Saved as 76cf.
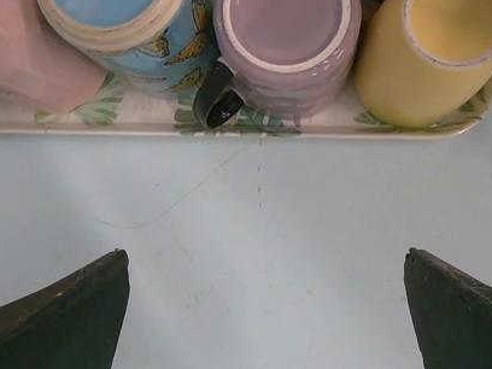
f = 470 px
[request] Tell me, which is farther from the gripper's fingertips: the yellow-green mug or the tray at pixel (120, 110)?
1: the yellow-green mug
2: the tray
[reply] 2
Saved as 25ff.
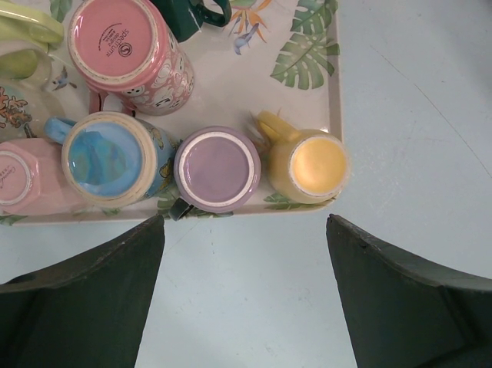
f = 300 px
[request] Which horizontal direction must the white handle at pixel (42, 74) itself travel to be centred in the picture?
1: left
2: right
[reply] 2
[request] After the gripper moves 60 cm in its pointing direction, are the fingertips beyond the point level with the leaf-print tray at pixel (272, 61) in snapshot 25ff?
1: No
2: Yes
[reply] 2
